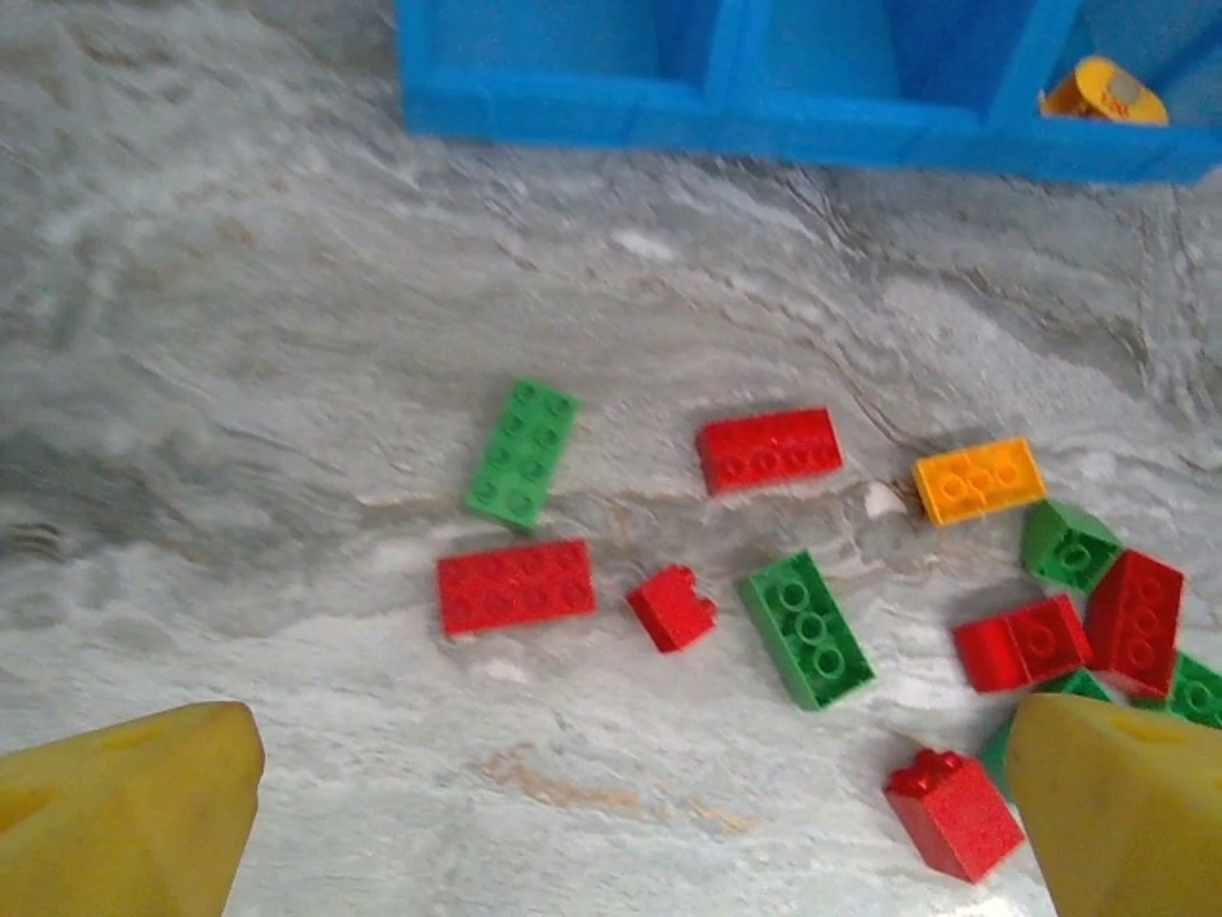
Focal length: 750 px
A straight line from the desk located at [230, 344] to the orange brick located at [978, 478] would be 0.36 m long.
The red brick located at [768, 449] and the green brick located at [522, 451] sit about 0.12 m from each other.
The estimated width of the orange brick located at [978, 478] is 0.03 m.
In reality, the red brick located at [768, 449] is 0.03 m wide.
